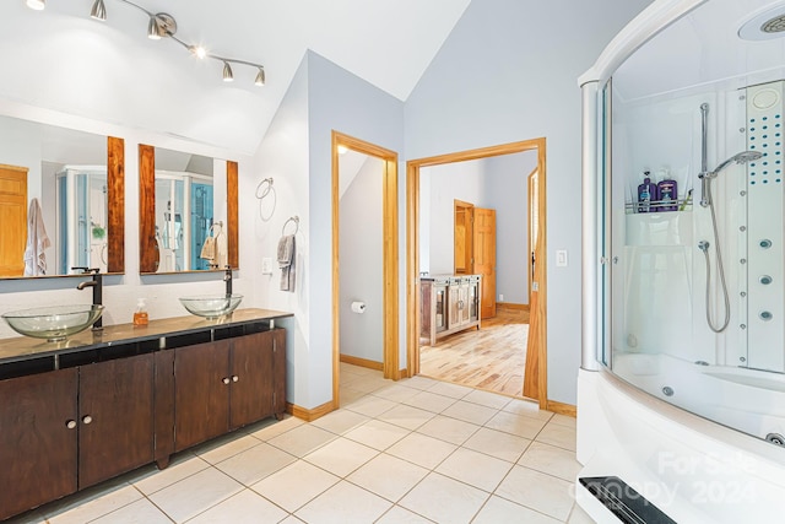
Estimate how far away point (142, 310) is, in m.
2.385
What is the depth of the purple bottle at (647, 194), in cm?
246.5
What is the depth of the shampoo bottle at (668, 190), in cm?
246.7
